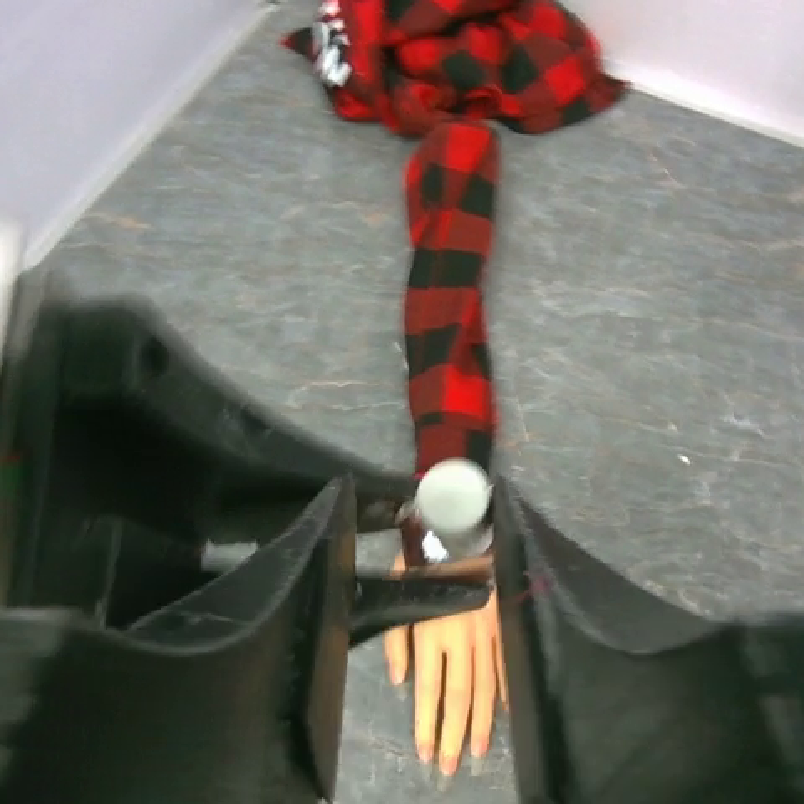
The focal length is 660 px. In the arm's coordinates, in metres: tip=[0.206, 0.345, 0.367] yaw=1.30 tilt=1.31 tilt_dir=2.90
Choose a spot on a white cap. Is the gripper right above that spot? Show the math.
White cap: at (453, 498)
Where the gripper would land: (424, 494)
Offset right in the image ≈ 0.006 m
Offset up in the image ≈ -0.003 m
Image right, in the arm's axes = (cos(yaw), sin(yaw)) = (cos(1.30), sin(1.30)) = (0.267, 0.964)
Image up, in the arm's axes = (-sin(yaw), cos(yaw)) = (-0.964, 0.267)
Move = offset right × image right + offset up × image up = 0.006 × (0.267, 0.964) + (-0.003) × (-0.964, 0.267) = (0.004, 0.005) m
New position = tip + move = (0.206, 0.345) + (0.004, 0.005) = (0.210, 0.350) m
Distance to move = √(0.004² + 0.005²) = 0.006 m
Lined up (within 0.02 m)? 0.006 < 0.02, so yes
